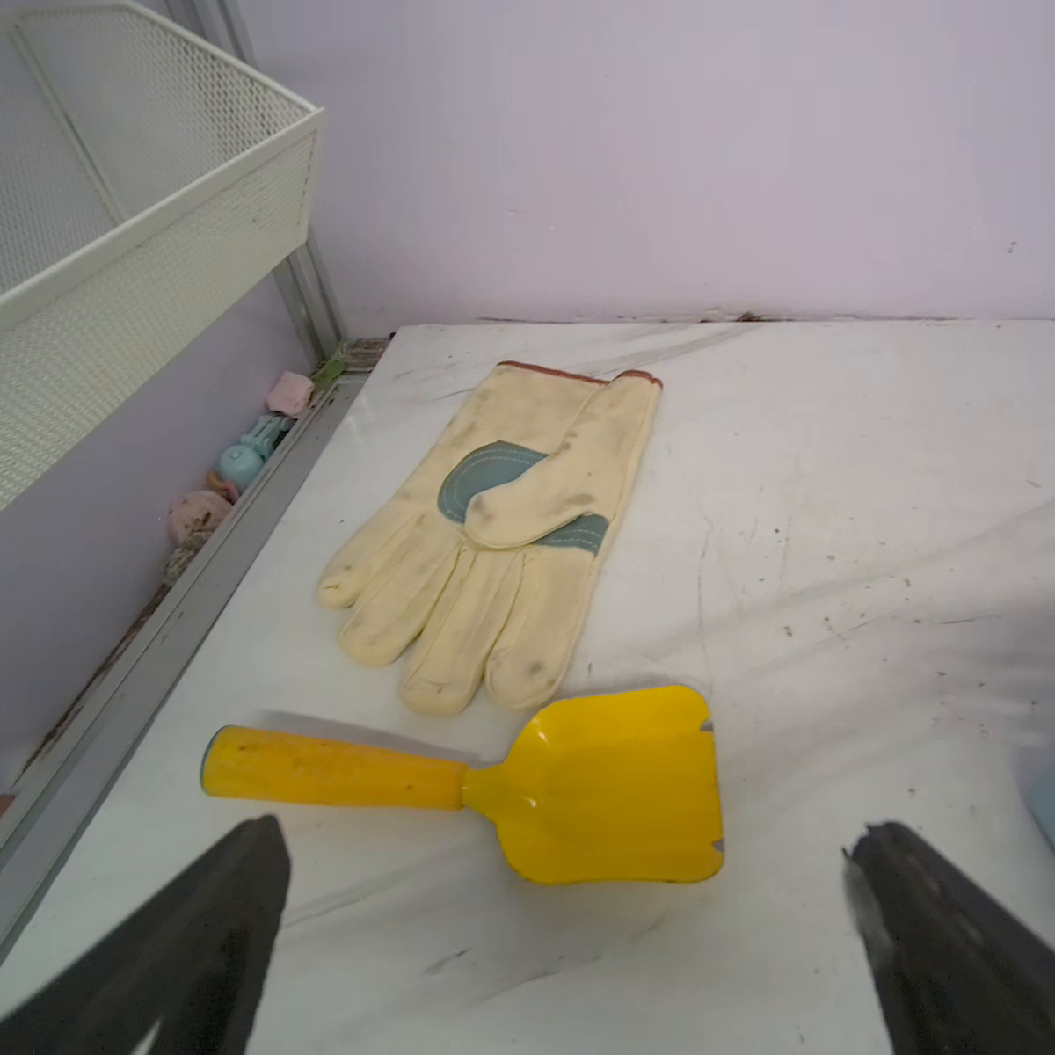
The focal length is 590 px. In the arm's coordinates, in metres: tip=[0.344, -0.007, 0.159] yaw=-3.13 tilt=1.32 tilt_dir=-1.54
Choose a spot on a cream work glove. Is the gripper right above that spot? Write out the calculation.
Cream work glove: pixel (505, 539)
Spot straight below the gripper: (612, 1045)
Gap right in the picture ≈ -0.047 m
Gap up in the picture ≈ 0.192 m
Picture right, in the arm's axes = (cos(yaw), sin(yaw)) = (cos(-3.13), sin(-3.13)) = (-1.000, -0.012)
Picture up, in the arm's axes = (-sin(yaw), cos(yaw)) = (0.012, -1.000)
Move = gap right × picture right + gap up × picture up = -0.047 × (-1.000, -0.012) + 0.192 × (0.012, -1.000) = (0.049, -0.191) m
Goal = tip + move = (0.344, -0.007) + (0.049, -0.191) = (0.393, -0.198) m
Distance to move = √(0.049² + (-0.191)²) = 0.197 m
Lined up (within 0.02 m)? 0.197 ≥ 0.02, so no
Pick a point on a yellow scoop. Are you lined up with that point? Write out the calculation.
Yellow scoop: pixel (596, 787)
Spot straight below the gripper: (612, 1045)
Gap right in the picture ≈ -0.002 m
Gap up in the picture ≈ 0.073 m
Picture right, in the arm's axes = (cos(yaw), sin(yaw)) = (cos(-3.13), sin(-3.13)) = (-1.000, -0.012)
Picture up, in the arm's axes = (-sin(yaw), cos(yaw)) = (0.012, -1.000)
Move = gap right × picture right + gap up × picture up = -0.002 × (-1.000, -0.012) + 0.073 × (0.012, -1.000) = (0.003, -0.073) m
Goal = tip + move = (0.344, -0.007) + (0.003, -0.073) = (0.347, -0.080) m
Distance to move = √(0.003² + (-0.073)²) = 0.073 m
Lined up (within 0.02 m)? 0.073 ≥ 0.02, so no
